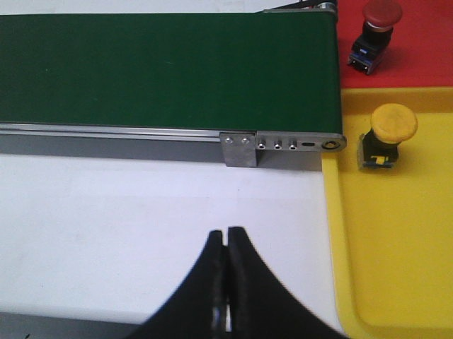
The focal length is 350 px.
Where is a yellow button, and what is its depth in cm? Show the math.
Pixel: (393, 120)
Opposite edges: (394, 103), (394, 143)
Apparent size = 143 − 103 = 40 px
Real size ≈ 3.6 cm
Depth = focal length × real size ÷ apparent size = 350 × 3.6 ÷ 40 = 31.5 cm
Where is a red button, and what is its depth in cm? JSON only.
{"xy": [383, 13], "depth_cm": 35.1}
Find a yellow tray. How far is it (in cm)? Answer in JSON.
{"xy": [391, 215], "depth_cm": 33.9}
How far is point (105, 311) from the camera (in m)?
0.327
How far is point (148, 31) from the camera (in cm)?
38.2
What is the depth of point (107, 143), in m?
0.409
